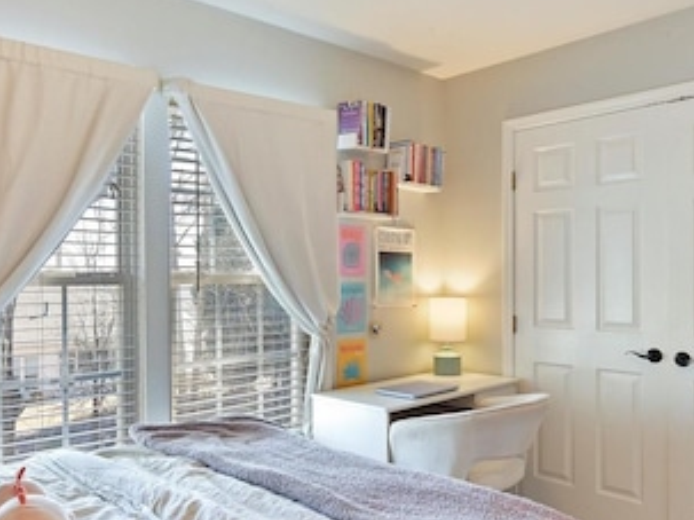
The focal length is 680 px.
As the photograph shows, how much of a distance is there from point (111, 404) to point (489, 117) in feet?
8.16

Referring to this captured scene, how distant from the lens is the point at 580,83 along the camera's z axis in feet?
11.3

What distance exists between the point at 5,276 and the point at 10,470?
0.65 meters

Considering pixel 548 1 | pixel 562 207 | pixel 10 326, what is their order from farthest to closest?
1. pixel 562 207
2. pixel 548 1
3. pixel 10 326

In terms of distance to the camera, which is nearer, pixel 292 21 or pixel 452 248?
pixel 292 21

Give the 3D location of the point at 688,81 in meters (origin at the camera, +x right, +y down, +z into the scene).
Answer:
(1.50, -0.78, 3.08)

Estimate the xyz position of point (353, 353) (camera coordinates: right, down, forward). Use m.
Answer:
(0.03, 0.49, 3.48)

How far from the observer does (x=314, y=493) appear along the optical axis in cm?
179

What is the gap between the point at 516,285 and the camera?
3677mm

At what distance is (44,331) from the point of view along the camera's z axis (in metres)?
2.51

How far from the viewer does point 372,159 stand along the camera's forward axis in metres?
3.69

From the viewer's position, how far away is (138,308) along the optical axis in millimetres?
2744

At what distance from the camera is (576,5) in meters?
3.02

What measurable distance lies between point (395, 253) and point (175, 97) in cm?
151

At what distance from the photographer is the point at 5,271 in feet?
7.48

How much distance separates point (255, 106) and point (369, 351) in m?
1.40

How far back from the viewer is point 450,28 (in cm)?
327

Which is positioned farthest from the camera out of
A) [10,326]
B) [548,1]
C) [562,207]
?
[562,207]

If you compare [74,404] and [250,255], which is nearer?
[74,404]

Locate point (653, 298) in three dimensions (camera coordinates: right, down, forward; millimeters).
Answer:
(1401, 183, 3164)

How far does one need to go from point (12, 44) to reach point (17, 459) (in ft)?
4.83

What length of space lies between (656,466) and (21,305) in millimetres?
2825

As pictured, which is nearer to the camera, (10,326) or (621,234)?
(10,326)
